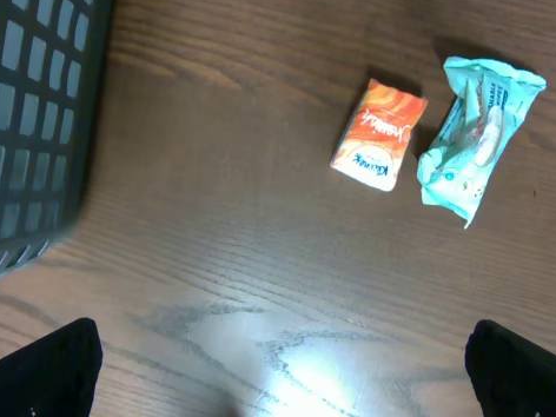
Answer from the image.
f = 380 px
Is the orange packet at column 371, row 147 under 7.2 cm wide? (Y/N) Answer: Y
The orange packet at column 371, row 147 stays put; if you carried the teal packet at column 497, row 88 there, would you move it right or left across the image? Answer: Left
